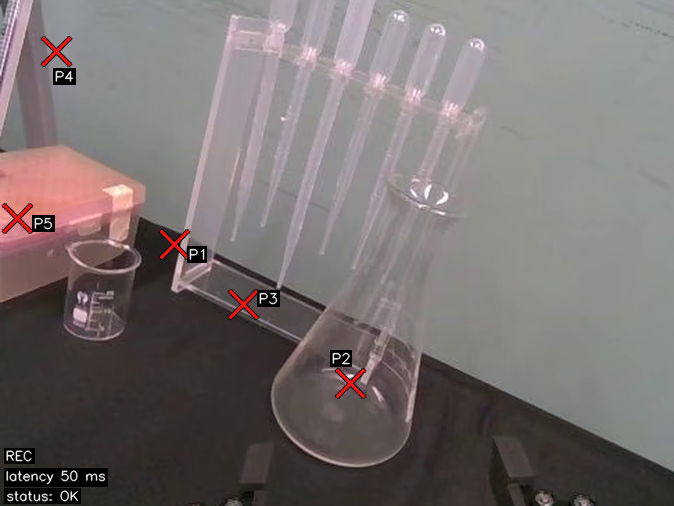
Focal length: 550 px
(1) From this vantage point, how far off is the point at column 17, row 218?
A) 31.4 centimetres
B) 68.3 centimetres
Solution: A)
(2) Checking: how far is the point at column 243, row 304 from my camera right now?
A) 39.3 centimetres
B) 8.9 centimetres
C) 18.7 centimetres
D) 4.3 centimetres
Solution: A)
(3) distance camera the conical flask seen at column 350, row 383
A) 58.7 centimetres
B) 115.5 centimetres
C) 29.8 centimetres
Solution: C)
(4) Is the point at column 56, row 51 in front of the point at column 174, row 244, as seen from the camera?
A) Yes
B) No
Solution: B)
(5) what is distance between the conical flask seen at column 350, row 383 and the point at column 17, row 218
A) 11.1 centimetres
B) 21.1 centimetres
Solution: B)
